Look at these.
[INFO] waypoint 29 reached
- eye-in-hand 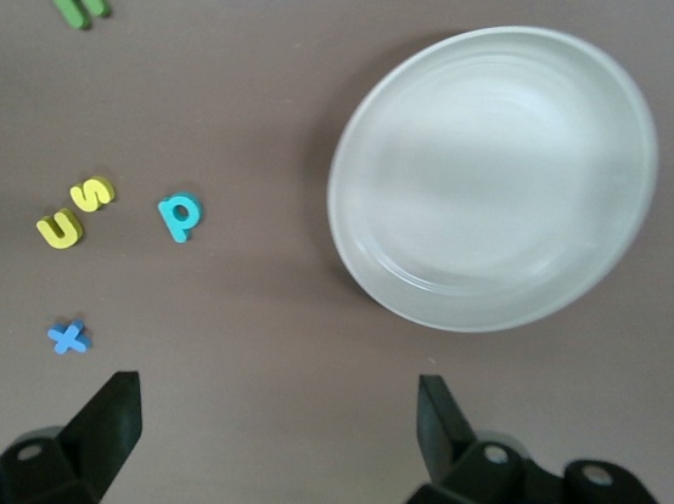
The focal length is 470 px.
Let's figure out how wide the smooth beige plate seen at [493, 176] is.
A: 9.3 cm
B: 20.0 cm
B: 20.0 cm

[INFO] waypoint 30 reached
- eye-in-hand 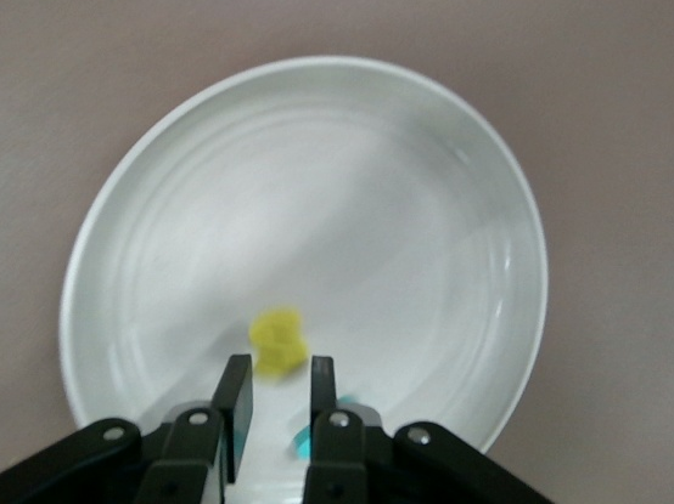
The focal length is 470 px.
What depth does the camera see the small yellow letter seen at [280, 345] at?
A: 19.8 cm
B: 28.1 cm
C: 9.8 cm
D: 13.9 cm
A: 19.8 cm

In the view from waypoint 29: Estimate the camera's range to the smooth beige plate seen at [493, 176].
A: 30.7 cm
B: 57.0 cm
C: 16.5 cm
A: 30.7 cm

